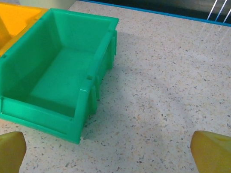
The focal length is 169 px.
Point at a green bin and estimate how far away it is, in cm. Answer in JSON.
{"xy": [53, 80], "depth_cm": 27.8}
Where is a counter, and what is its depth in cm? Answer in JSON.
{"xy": [169, 89], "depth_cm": 26.7}
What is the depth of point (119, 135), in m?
0.221
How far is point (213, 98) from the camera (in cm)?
25.5
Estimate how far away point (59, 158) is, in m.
0.204
